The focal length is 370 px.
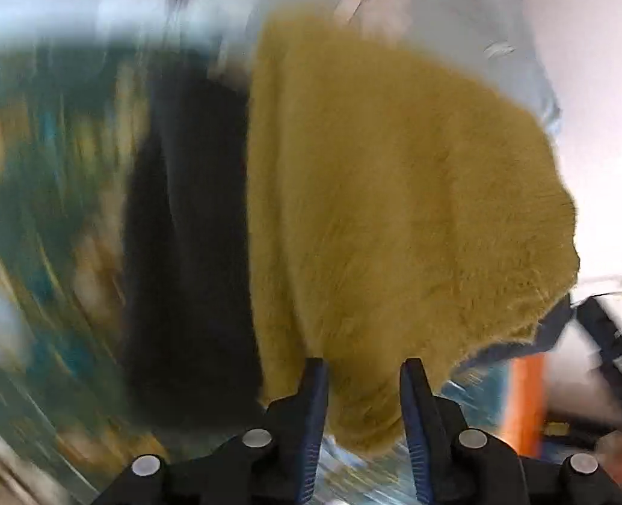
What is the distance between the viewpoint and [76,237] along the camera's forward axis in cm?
27.8

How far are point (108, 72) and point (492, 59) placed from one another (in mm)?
592

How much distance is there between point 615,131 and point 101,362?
5.301 feet

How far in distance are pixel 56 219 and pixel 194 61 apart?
7.87 inches

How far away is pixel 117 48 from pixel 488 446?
398 mm

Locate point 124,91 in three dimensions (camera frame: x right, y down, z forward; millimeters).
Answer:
(-179, -151, 293)

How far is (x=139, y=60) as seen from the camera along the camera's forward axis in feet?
0.971

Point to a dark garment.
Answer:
(191,257)

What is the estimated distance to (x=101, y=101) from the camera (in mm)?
284

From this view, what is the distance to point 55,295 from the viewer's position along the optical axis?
0.269m

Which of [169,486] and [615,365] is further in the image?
[615,365]

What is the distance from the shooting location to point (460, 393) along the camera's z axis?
1.454 ft

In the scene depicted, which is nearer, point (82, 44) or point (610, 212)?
point (82, 44)

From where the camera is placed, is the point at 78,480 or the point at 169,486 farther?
the point at 78,480

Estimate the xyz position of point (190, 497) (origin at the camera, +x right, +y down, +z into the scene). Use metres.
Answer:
(-0.028, 0.053, 0.065)

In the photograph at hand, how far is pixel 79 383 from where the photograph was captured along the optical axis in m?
0.276

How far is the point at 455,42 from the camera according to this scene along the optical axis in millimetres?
493

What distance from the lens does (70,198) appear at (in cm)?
27.4
